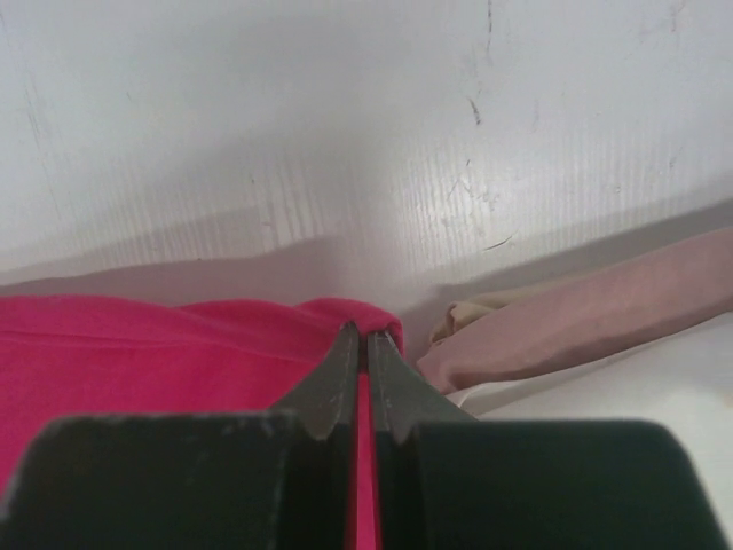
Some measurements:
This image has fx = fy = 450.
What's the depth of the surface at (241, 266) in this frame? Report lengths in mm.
Roughly 239 millimeters.
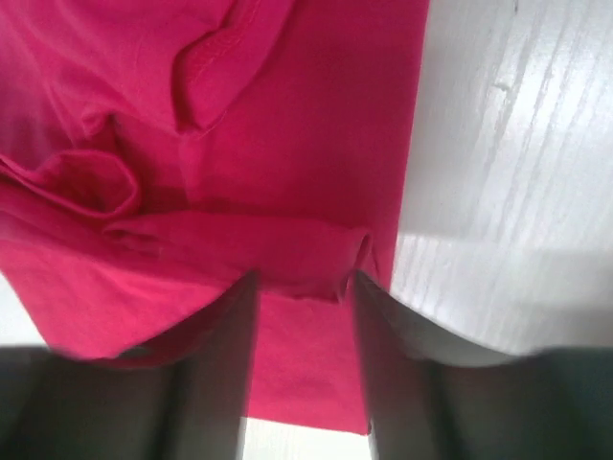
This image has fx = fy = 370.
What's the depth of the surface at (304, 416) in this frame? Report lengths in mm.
Roughly 225 millimeters.
